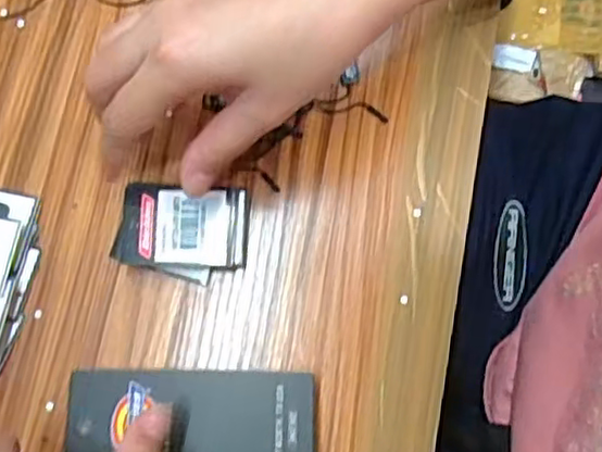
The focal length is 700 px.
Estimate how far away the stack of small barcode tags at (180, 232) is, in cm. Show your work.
Opposite edges: (116, 232), (249, 232)
True size ≈ 6.4 cm
Size in pixels = 249 - 116 = 133 px
Distance from the camera = focal length * true size / size in pixels = 700 * 6.4 / 133 = 33.7 cm
